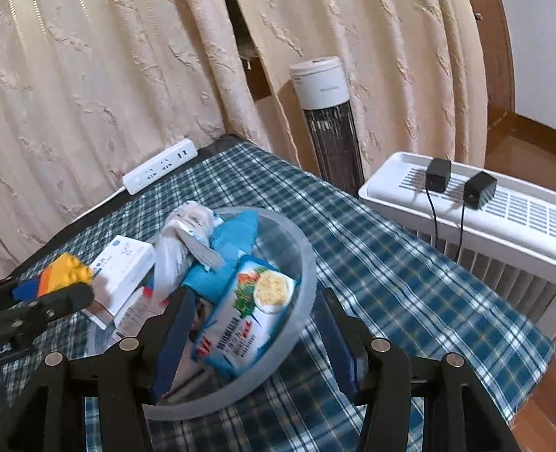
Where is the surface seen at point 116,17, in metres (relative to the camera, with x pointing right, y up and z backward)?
(-0.324, 0.440, -0.357)

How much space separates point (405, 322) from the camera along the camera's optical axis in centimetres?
16.7

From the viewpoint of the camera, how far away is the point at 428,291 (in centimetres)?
17.7

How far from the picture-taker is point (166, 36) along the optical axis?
1.463ft

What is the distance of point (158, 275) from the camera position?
179 mm

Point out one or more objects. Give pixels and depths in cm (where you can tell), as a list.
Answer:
- noodle packet (253, 315): 17.3 cm
- clear bowl (305, 271)

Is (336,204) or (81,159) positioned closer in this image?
(336,204)

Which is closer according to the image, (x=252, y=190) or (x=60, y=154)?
(x=252, y=190)

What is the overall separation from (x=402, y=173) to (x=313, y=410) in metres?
0.507

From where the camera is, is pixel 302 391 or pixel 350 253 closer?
pixel 302 391

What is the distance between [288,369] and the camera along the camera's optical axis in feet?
0.552

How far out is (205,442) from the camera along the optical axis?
13.6 centimetres

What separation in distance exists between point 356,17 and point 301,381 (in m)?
0.802

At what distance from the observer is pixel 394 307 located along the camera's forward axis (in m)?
0.179

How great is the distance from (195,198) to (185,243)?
9.48 inches

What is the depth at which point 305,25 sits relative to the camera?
51.3cm

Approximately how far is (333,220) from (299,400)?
0.178m

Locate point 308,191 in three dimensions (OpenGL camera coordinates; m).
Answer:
(0.038, 0.043, -0.331)
